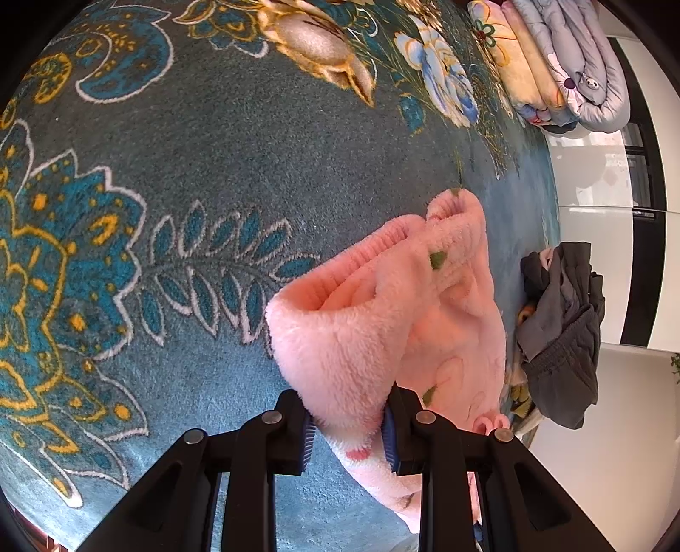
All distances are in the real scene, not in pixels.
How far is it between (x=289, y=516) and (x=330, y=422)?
11.2 centimetres

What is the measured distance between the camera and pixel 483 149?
280 millimetres

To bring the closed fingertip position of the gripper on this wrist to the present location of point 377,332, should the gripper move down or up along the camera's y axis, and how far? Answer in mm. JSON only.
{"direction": "up", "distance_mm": 23}

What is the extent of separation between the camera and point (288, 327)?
0.09 metres

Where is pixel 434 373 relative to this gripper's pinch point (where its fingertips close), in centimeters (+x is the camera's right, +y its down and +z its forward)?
(5.7, 1.3, 2.2)

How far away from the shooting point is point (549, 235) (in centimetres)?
64.9

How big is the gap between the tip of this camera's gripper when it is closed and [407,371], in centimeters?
3.8

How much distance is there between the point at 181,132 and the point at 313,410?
13.0 cm

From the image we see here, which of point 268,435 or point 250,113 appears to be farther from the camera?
point 250,113

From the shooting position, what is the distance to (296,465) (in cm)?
6.6

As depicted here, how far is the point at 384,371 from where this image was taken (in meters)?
0.09

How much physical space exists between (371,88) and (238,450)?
229mm

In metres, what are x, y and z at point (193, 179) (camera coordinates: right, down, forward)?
(-0.064, -0.050, 0.089)

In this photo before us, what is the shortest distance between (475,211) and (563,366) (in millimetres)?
411

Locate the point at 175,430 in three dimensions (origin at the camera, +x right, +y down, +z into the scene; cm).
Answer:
(-7.5, 6.0, 8.8)

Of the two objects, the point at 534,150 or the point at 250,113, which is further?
the point at 534,150

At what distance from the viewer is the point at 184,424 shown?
91 mm

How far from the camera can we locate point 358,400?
8.9cm

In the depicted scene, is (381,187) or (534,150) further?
(534,150)

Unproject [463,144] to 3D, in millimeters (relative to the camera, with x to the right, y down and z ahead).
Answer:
(141, -180, 243)

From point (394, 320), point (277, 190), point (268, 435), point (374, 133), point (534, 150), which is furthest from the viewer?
point (534, 150)

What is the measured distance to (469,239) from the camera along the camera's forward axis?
0.437 ft

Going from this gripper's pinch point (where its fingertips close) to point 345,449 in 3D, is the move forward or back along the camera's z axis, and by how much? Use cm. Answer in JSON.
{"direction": "back", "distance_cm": 3.5}

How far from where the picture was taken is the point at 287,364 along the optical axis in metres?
0.09

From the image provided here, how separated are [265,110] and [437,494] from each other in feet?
0.55

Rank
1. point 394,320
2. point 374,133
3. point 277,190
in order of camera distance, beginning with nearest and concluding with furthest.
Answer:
point 394,320
point 277,190
point 374,133

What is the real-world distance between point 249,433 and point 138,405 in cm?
5.8
